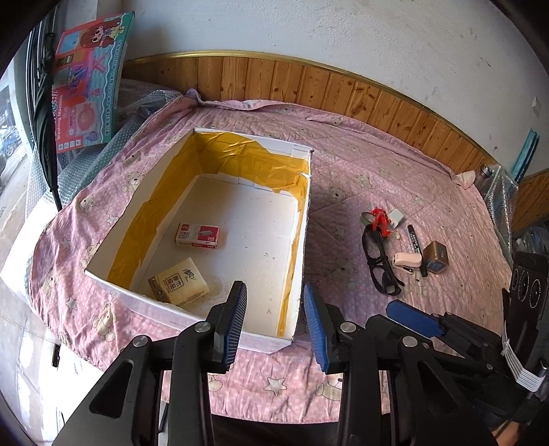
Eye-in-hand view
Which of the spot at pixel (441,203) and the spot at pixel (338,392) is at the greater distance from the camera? spot at pixel (441,203)
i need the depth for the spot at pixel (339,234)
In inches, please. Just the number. 15.4
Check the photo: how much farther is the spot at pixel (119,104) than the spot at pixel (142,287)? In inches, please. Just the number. 7.2
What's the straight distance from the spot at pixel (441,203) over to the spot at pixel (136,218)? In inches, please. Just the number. 31.8
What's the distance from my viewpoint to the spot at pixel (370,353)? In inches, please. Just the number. 2.4
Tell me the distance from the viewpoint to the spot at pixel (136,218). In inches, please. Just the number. 9.7
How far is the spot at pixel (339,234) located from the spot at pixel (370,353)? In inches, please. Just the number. 13.5
